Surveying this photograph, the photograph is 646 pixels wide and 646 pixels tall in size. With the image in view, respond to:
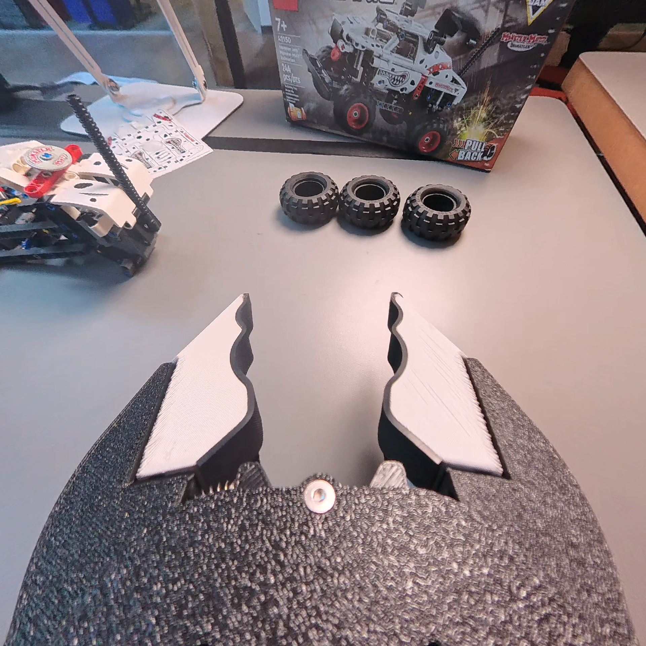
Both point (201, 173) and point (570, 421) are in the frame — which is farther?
point (201, 173)

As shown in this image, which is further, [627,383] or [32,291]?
[32,291]

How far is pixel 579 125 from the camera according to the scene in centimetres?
33.9

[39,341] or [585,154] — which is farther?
[585,154]

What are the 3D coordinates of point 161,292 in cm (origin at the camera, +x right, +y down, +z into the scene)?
(-13.5, -2.5, 22.6)

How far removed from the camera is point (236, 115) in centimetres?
38.5

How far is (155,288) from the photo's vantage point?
228mm

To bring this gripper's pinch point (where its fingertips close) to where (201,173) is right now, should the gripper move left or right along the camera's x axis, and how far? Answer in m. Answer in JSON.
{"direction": "left", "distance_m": 0.140}

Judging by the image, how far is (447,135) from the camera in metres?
0.281

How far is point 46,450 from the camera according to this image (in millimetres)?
165

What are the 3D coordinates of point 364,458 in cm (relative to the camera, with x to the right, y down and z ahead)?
(2.4, 7.8, 15.6)

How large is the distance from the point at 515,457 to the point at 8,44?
5.515 m

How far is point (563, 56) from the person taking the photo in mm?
1421

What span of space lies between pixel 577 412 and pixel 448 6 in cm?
31.2

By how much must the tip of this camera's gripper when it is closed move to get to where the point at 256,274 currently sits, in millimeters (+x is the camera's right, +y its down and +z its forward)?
(-56, -27, 78)

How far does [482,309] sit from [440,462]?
0.174m

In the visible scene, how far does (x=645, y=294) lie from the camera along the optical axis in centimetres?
20.4

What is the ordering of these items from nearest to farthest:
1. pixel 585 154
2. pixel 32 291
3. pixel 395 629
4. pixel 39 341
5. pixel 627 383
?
pixel 395 629
pixel 627 383
pixel 39 341
pixel 32 291
pixel 585 154

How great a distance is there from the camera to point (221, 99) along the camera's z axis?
0.406m

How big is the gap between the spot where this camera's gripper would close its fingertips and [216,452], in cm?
10.3

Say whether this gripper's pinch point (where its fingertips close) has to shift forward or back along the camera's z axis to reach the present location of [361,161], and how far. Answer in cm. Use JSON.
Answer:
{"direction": "forward", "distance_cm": 16.0}

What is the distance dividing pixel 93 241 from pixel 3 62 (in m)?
4.566

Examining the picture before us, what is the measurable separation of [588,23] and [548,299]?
69.87 inches

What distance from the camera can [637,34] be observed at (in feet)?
3.657

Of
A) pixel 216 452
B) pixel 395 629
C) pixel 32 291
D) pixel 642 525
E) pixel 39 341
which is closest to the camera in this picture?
pixel 395 629

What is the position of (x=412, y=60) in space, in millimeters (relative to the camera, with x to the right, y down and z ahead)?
(82, -241, 248)
